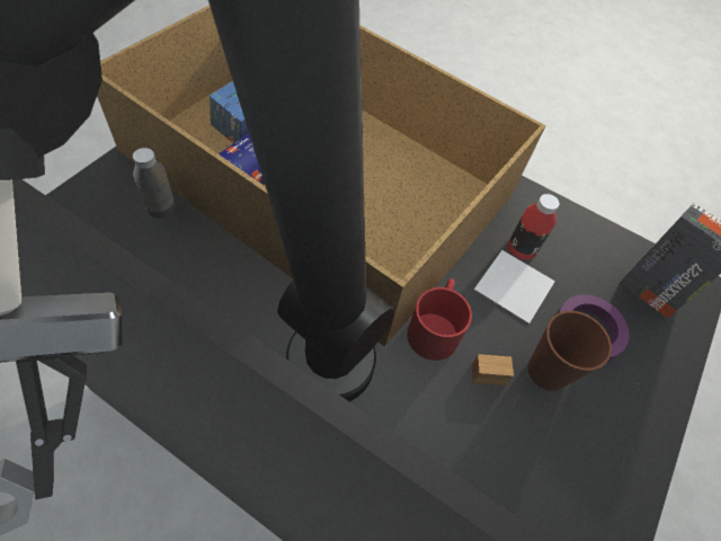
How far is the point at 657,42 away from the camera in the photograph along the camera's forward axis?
2.443 meters

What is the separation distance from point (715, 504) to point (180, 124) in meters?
1.514

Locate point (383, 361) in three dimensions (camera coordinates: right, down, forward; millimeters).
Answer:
(34, 133, 782)

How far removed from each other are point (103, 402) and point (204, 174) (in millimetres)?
797

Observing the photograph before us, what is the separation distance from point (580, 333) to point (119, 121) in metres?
0.786

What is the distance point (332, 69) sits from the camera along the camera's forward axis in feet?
0.885

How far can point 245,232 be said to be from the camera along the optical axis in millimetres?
845

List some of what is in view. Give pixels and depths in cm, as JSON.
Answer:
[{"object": "cup", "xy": [573, 346], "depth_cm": 77.3}, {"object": "tile", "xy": [514, 286], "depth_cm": 87.2}, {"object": "mug", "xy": [439, 318], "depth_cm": 82.6}]

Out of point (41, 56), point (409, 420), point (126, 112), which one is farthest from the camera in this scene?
point (126, 112)

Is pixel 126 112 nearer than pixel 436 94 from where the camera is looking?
Yes

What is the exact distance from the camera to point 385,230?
913 mm

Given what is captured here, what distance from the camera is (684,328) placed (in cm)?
86.2

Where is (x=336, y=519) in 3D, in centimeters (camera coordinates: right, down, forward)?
(-2.7, 28.1, 60.4)

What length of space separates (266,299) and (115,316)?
1.648 feet

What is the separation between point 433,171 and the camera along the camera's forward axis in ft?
3.283

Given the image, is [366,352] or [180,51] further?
[180,51]

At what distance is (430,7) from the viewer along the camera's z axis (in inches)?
95.46

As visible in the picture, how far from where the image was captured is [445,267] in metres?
0.833
